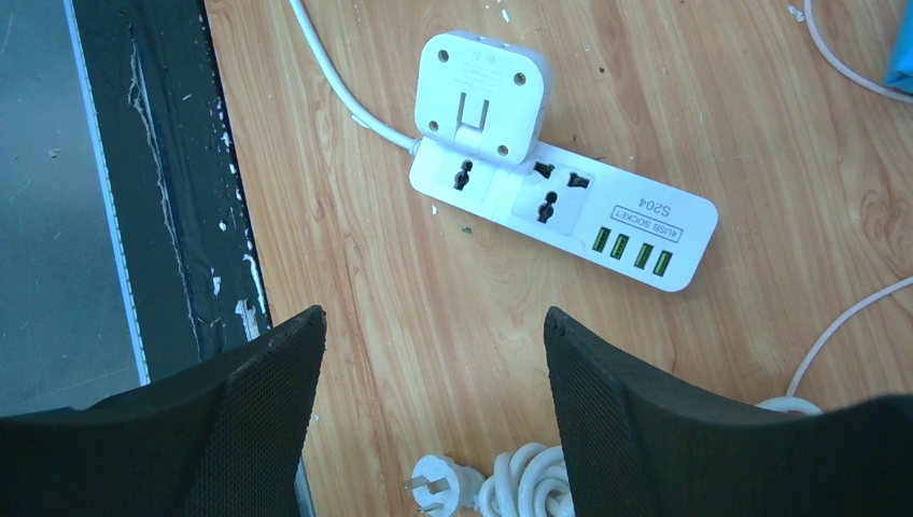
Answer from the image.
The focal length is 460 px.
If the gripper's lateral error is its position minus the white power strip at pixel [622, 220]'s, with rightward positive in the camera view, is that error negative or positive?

negative

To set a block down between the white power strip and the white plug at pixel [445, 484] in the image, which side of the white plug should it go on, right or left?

right

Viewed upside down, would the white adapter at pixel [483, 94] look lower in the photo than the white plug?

yes

